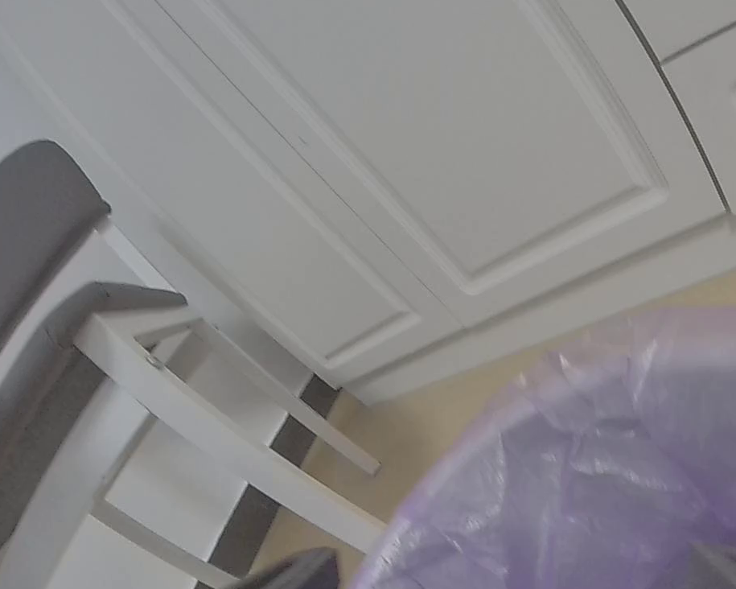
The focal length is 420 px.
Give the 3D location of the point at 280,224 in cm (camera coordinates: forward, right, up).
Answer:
(65.8, -13.5, 10.6)

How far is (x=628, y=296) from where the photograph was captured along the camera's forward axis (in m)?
0.472

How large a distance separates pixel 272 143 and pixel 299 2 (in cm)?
18.7

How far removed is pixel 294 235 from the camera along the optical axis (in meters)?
0.660

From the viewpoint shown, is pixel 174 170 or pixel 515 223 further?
pixel 174 170

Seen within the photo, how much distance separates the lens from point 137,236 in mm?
855

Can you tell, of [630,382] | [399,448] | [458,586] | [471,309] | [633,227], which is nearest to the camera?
[630,382]

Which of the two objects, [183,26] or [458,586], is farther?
[183,26]

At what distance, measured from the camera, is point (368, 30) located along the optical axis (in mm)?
417

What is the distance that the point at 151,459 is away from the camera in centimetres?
81.9

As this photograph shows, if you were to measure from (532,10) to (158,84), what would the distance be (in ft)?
1.720

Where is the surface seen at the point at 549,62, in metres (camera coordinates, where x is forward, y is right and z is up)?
(0.351, 0.159, 0.229)

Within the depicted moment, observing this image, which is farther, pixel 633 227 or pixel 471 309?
pixel 471 309

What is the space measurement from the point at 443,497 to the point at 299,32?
1.614 ft

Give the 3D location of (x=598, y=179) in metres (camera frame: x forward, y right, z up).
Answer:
(0.396, 0.239, 0.132)

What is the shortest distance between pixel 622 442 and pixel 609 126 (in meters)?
0.368

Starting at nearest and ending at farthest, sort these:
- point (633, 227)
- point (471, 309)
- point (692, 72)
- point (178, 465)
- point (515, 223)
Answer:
point (692, 72) < point (633, 227) < point (515, 223) < point (471, 309) < point (178, 465)

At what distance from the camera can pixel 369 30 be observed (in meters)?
0.417

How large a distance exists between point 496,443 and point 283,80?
0.499m

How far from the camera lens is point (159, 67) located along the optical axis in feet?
1.863

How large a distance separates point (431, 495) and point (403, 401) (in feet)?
2.190

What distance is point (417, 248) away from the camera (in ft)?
1.878

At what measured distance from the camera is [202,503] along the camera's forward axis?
2.745 ft
